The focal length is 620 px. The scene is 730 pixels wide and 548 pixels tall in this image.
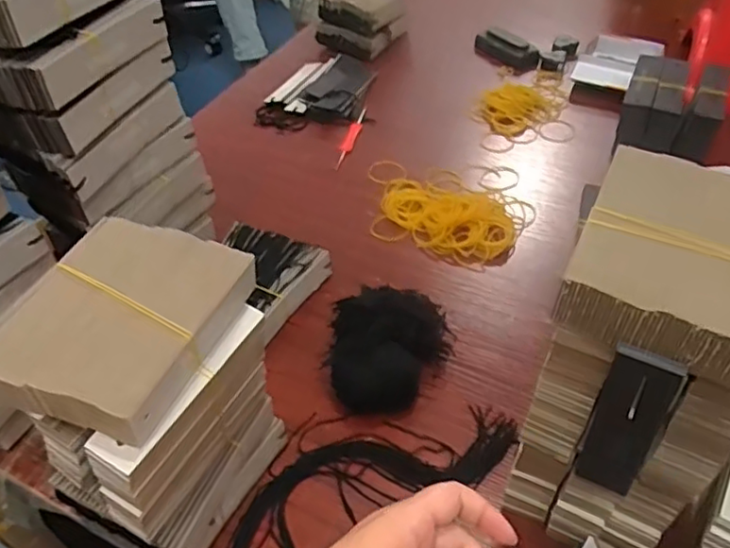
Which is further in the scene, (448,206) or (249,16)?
(249,16)

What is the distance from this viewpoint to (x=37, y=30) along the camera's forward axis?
0.422 m

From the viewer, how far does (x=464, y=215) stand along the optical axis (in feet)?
2.267

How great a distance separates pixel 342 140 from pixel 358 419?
43.6cm

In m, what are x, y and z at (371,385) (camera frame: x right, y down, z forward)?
(0.006, 0.094, 0.528)

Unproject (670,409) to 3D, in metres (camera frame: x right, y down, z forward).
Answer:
(0.159, 0.071, 0.326)

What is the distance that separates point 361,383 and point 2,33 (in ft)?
1.189

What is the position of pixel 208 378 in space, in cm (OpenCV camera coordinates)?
(-9.3, 6.2, 37.1)

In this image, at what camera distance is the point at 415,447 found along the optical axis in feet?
1.696

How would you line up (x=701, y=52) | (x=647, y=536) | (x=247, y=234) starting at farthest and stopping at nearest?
(x=701, y=52) > (x=247, y=234) > (x=647, y=536)

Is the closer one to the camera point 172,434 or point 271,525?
point 172,434

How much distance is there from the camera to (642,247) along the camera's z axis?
0.309m

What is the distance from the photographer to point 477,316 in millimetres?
614

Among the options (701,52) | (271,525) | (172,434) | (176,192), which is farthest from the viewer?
(701,52)

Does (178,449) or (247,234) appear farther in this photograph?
(247,234)

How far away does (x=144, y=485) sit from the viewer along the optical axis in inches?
13.87

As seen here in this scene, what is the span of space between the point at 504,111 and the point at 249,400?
0.586m

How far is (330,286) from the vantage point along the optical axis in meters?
0.651

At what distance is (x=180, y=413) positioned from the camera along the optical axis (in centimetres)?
35.6

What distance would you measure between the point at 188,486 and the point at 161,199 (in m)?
0.266

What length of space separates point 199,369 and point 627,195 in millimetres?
275

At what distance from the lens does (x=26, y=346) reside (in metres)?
0.332

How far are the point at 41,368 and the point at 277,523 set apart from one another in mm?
233
